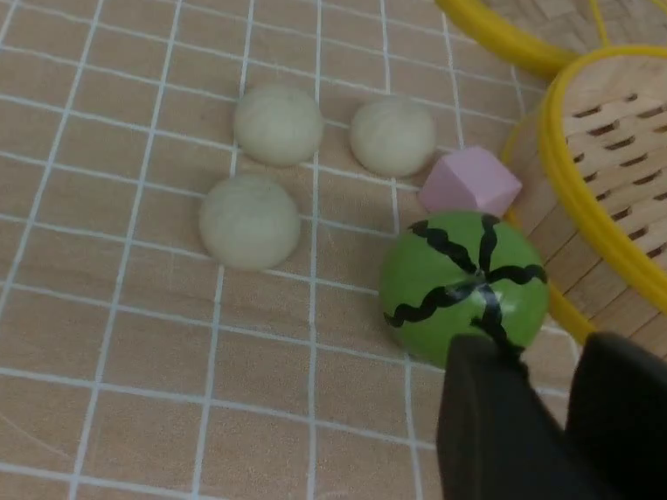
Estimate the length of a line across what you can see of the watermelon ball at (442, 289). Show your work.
Actual size ~ 7.2 cm
Edges: (380, 300), (545, 272)
Apparent size = sqrt((545 - 380)**2 + (300 - 272)**2) = 167 px
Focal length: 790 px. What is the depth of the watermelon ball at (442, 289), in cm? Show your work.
Distance = focal length * actual size / apparent size = 790 * 7.2 / 167 = 34.1 cm
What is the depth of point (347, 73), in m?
0.51
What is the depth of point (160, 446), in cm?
32.8
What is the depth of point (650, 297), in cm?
37.7
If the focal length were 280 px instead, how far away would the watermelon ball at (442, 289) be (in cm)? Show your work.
Distance = focal length * actual size / apparent size = 280 * 7.2 / 167 = 12.1 cm
